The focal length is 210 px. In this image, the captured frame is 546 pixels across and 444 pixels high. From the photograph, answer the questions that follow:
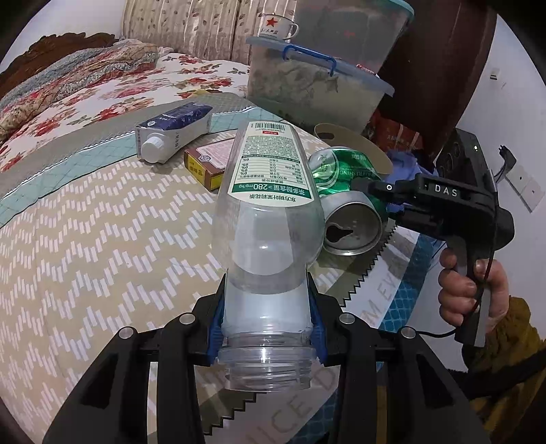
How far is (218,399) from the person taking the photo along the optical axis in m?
0.10

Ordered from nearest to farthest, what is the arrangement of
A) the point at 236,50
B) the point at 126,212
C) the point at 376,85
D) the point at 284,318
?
the point at 284,318
the point at 126,212
the point at 376,85
the point at 236,50

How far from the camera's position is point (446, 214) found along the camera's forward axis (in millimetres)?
144

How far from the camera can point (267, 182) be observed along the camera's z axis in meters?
0.10

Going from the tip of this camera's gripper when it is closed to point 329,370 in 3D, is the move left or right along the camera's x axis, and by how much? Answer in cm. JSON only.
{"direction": "right", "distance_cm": 4.7}

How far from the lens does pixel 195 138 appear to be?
266 millimetres

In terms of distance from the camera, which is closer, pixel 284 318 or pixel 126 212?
pixel 284 318

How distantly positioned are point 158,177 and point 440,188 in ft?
0.92

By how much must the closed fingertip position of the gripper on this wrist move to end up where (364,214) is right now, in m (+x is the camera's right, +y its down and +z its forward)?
(0.079, -0.047, 0.028)

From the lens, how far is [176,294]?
13.8cm

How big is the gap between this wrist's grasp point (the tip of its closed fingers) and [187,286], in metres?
0.06

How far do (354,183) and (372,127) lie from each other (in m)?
1.18

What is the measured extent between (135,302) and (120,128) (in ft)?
1.09

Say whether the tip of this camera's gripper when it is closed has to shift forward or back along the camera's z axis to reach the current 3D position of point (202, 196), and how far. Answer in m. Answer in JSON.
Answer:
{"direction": "forward", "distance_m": 0.076}

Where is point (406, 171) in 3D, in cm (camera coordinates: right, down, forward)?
(58.8, -24.5, 71.9)

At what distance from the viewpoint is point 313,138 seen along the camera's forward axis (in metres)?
0.37

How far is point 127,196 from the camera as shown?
0.18 m

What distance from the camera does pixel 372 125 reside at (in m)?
1.05

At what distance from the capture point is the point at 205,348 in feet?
0.21

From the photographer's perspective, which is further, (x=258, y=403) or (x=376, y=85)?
(x=376, y=85)

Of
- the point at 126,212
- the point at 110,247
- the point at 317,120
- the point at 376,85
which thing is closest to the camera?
the point at 110,247

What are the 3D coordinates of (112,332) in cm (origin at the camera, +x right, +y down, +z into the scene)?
(-10.9, 7.3, 10.4)

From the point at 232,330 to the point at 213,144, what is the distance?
217 millimetres

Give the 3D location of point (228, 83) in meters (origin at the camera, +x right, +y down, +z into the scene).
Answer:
(-0.179, -0.663, 0.773)

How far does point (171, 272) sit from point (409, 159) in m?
1.01

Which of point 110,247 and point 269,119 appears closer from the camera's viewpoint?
point 110,247

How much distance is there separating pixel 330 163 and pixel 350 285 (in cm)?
11.8
